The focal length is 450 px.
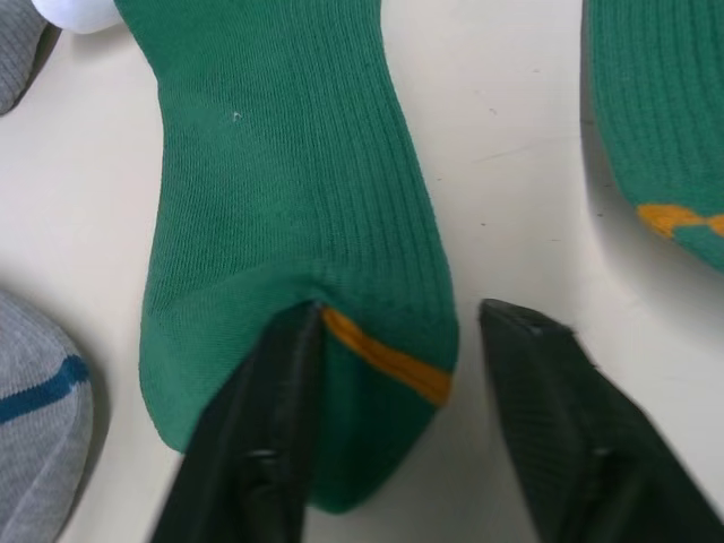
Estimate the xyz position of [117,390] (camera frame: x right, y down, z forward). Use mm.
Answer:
(-70, 34, 126)

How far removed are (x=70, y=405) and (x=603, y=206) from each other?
14.1 cm

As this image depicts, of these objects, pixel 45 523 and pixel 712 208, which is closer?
pixel 712 208

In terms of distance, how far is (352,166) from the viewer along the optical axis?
0.111 meters

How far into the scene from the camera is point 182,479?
2.24 inches

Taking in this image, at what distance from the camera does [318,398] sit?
8.3cm

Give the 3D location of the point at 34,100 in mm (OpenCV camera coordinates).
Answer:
(-139, -73, 187)

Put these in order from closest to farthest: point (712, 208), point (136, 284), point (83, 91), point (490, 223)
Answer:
1. point (712, 208)
2. point (490, 223)
3. point (136, 284)
4. point (83, 91)

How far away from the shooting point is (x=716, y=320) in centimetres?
8.9

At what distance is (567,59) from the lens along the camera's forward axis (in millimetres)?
117

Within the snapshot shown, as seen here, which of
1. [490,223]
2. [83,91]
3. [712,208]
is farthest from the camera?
[83,91]

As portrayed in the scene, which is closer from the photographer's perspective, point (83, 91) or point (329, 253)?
point (329, 253)

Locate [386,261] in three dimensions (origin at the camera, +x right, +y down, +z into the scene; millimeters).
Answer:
(5, -2, 98)

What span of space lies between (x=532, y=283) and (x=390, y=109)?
5.7cm

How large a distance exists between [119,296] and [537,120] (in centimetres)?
13.2

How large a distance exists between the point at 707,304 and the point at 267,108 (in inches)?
4.68

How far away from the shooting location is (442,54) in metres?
0.129

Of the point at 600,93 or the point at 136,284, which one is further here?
the point at 136,284

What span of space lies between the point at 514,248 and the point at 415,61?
0.065m

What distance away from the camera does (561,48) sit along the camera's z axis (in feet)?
0.388

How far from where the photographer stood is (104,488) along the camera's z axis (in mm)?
116

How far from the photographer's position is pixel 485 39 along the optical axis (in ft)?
0.415

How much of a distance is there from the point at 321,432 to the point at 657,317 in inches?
2.90
